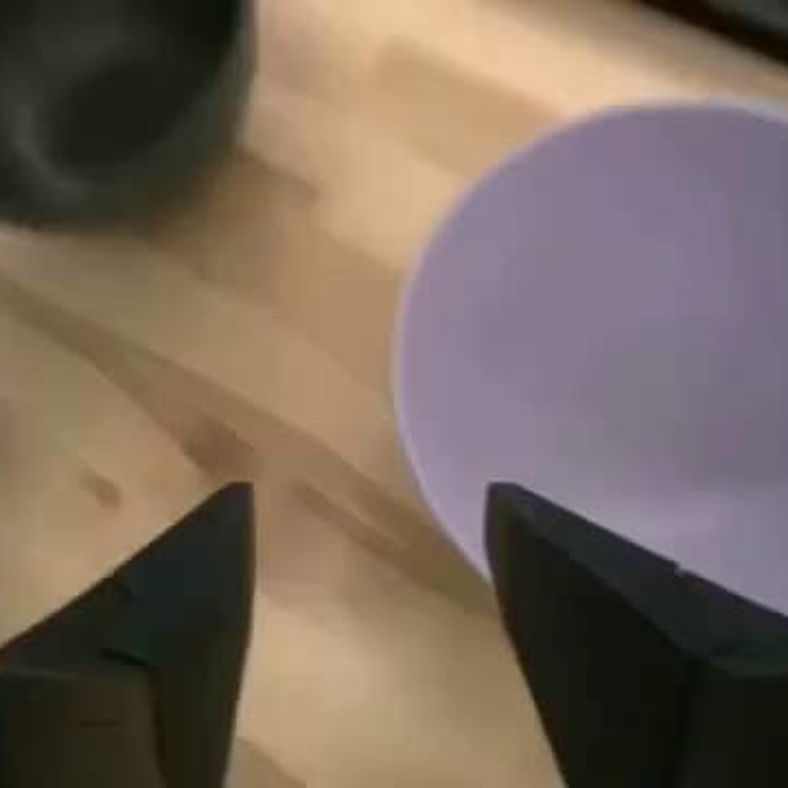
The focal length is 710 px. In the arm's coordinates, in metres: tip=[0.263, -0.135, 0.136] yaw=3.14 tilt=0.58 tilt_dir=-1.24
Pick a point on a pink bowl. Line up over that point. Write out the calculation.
Pink bowl: pixel (705, 335)
Spot straight below the gripper: (437, 521)
Error right in the picture: about 0.091 m
Error up in the picture: about 0.060 m
Picture right, in the arm's axes = (cos(yaw), sin(yaw)) = (cos(3.14), sin(3.14)) = (-1.000, 0.002)
Picture up, in the arm's axes = (-sin(yaw), cos(yaw)) = (-0.002, -1.000)
Move = error right * picture right + error up * picture up = 0.091 * (-1.000, 0.002) + 0.060 * (-0.002, -1.000) = (-0.091, -0.060) m
New position = tip + move = (0.263, -0.135) + (-0.091, -0.060) = (0.172, -0.195) m
Distance to move = sqrt((-0.091)^2 + (-0.060)^2) = 0.109 m
Already lined up (within 0.02 m)? 0.109 >= 0.02, so no
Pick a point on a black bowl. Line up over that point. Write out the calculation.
Black bowl: pixel (53, 106)
Spot straight below the gripper: (437, 521)
Error right in the picture: about -0.154 m
Error up in the picture: about 0.172 m
Picture right, in the arm's axes = (cos(yaw), sin(yaw)) = (cos(3.14), sin(3.14)) = (-1.000, 0.002)
Picture up, in the arm's axes = (-sin(yaw), cos(yaw)) = (-0.002, -1.000)
Move = error right * picture right + error up * picture up = -0.154 * (-1.000, 0.002) + 0.172 * (-0.002, -1.000) = (0.154, -0.172) m
New position = tip + move = (0.263, -0.135) + (0.154, -0.172) = (0.417, -0.307) m
Distance to move = sqrt(0.154^2 + (-0.172)^2) = 0.231 m
Already lined up (within 0.02 m)? 0.231 >= 0.02, so no
